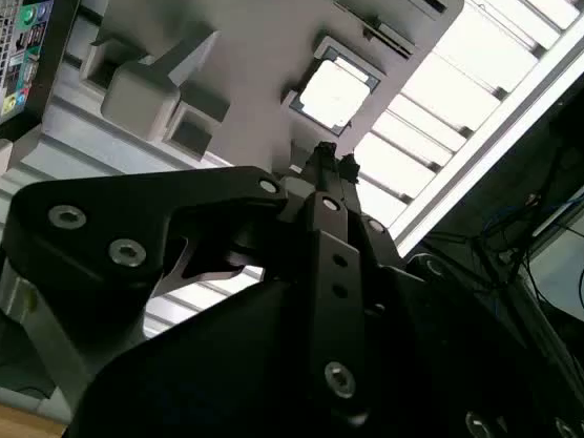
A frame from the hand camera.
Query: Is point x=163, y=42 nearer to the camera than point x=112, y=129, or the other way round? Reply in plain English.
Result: It's point x=163, y=42.
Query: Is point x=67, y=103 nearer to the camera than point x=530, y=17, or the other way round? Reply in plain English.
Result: It's point x=530, y=17.
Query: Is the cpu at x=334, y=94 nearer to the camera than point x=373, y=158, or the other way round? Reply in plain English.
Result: It's the cpu at x=334, y=94.
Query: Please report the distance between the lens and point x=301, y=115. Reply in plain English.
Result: Approximately 0.327 metres.
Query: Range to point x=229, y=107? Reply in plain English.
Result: Maybe 0.336 metres.
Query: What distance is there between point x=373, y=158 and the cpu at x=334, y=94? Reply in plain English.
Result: Roughly 0.078 metres.
